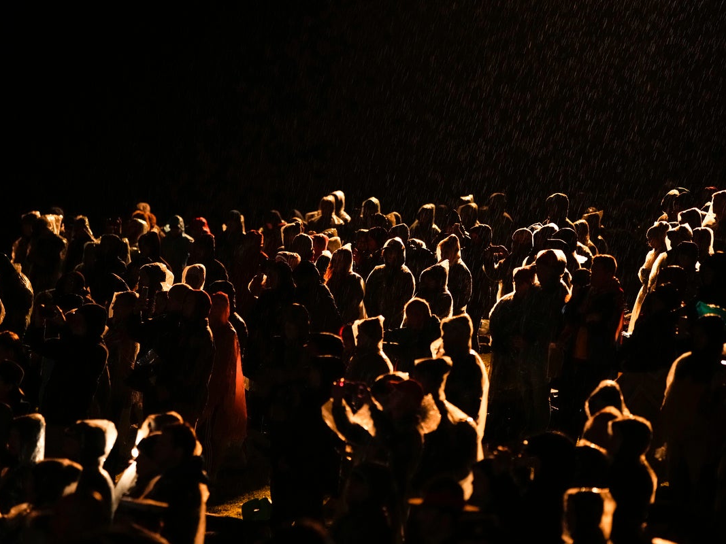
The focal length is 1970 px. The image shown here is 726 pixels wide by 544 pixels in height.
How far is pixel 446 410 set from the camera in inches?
456

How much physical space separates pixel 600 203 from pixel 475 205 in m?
17.8

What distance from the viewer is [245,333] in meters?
17.7

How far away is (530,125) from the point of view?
5020cm

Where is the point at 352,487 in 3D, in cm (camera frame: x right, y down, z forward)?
(-5, 102, 933)

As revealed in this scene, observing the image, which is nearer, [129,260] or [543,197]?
[129,260]

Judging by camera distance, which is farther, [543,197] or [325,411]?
[543,197]

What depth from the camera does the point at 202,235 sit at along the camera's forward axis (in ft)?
71.9

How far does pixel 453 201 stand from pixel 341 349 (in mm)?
35325

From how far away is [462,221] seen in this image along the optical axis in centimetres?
3141

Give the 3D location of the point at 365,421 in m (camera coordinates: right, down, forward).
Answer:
(0.02, 0.87, 11.46)

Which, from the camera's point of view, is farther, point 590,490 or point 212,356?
point 212,356

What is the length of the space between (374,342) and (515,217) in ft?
106

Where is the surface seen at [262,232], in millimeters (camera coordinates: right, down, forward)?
(-1433, -567, 28105)

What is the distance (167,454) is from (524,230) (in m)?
14.2

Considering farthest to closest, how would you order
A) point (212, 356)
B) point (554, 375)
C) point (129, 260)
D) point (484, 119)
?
1. point (484, 119)
2. point (129, 260)
3. point (554, 375)
4. point (212, 356)

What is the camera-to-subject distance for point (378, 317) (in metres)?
14.8

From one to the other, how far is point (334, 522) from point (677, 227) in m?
12.8

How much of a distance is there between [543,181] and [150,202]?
1088cm

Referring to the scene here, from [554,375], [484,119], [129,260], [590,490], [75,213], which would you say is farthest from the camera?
[484,119]

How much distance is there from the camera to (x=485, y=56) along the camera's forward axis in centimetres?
4951

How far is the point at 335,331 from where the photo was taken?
726 inches

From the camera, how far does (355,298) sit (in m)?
20.4
